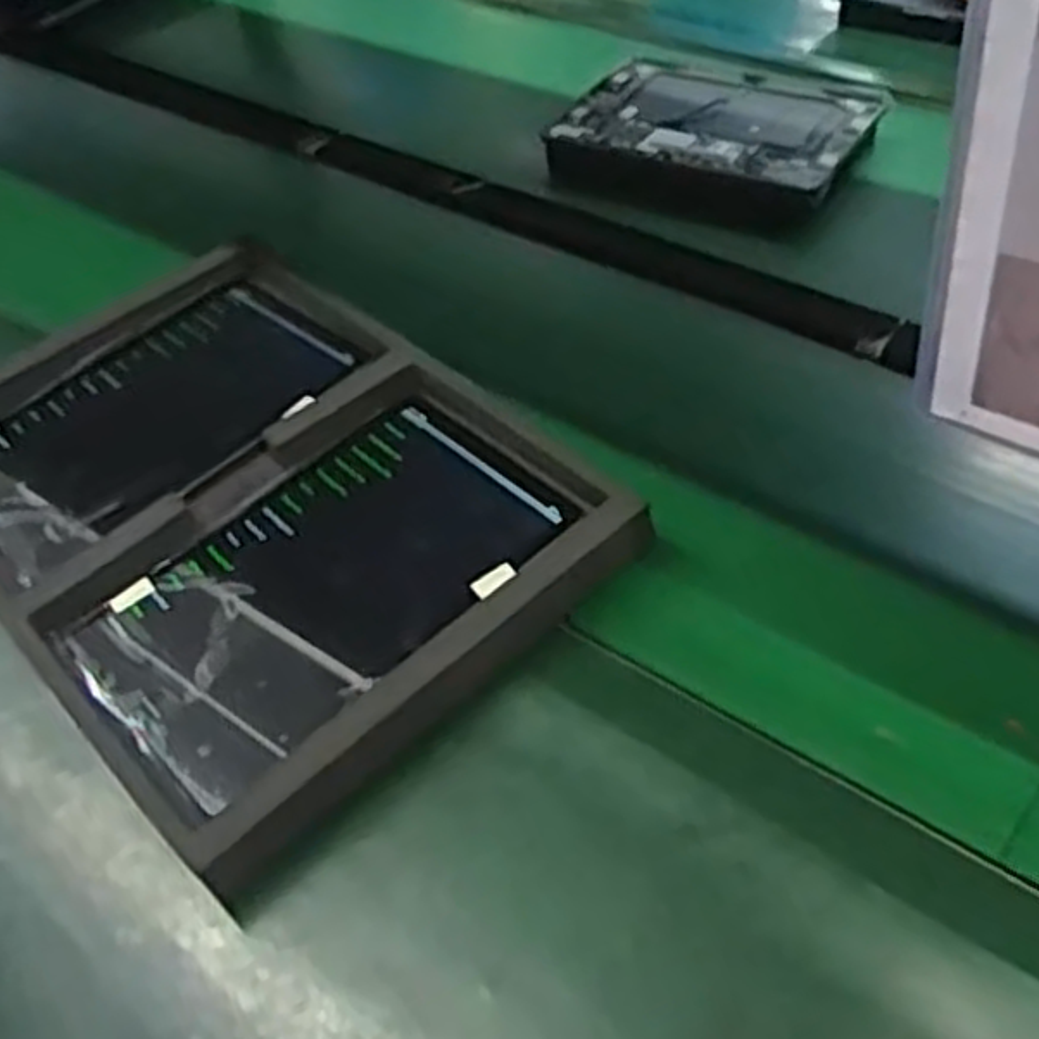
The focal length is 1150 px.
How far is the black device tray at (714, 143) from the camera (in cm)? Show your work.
Endpoints: (552, 122), (846, 169)
Physical size ≈ 25.7 cm
Apparent size = √((846 - 552)² + (169 - 122)²) = 298 px
Distance from the camera = focal length × physical size / apparent size = 1150 × 25.7 / 298 = 99.2 cm
